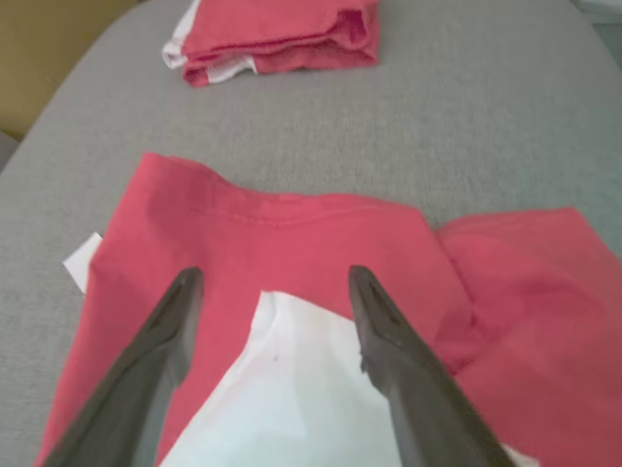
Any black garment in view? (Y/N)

N

